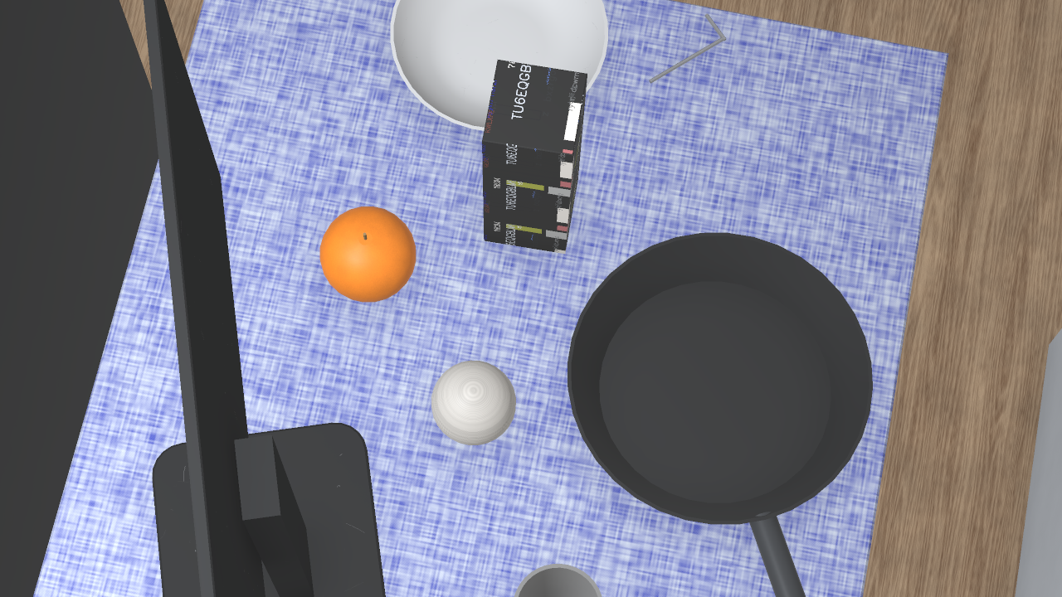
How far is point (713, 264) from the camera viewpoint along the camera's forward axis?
5.765 feet

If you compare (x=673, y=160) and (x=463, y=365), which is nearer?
(x=463, y=365)

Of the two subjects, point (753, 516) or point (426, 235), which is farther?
point (426, 235)

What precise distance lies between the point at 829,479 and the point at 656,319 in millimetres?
196

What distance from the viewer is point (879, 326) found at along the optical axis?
5.782ft

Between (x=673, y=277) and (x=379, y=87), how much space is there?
0.980ft

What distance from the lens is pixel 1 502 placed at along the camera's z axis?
205.4cm

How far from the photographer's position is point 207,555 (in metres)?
1.203

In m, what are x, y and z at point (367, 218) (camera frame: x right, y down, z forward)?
(-0.130, -0.063, 1.714)

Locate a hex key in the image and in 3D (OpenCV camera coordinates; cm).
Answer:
(695, 54), at (13.9, -20.7, 183.7)

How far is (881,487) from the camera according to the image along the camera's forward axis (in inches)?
95.21

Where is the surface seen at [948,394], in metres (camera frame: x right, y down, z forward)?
(0.473, 0.108, 2.455)

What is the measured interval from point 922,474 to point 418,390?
0.873 m

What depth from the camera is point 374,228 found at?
1710 millimetres

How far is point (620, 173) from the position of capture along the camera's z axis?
5.916ft

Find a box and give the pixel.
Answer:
[532,155]

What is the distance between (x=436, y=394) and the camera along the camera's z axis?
168.7 centimetres

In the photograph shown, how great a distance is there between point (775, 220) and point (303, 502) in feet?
1.479

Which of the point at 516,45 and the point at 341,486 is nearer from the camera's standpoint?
the point at 341,486
